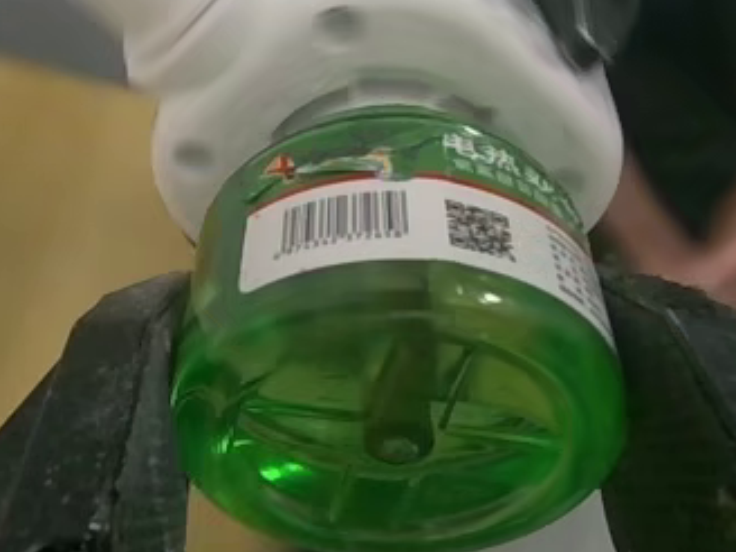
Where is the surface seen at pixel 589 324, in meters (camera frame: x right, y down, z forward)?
(0.019, 0.004, 0.080)

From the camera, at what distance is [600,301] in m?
0.085

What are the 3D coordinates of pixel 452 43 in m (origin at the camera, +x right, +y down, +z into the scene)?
(0.009, -0.026, 0.098)

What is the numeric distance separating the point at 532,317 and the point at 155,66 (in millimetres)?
58

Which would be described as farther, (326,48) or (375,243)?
(326,48)

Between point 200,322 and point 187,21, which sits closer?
point 200,322

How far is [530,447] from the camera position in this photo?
0.282 feet

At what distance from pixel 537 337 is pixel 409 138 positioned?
23mm

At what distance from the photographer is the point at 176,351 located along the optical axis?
84mm

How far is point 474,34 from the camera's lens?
98 millimetres

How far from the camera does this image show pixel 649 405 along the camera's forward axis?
0.266 feet

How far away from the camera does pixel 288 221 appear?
0.082 meters

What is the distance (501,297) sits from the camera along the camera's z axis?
7.6cm

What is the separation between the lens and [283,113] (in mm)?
104

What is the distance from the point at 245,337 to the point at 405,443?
2.0 cm

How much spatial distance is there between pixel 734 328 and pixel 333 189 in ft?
0.124

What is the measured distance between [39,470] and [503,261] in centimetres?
4.2

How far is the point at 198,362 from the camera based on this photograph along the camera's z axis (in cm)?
8.0

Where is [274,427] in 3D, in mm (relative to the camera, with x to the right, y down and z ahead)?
(-9, 15, 86)

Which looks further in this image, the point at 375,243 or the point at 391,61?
the point at 391,61
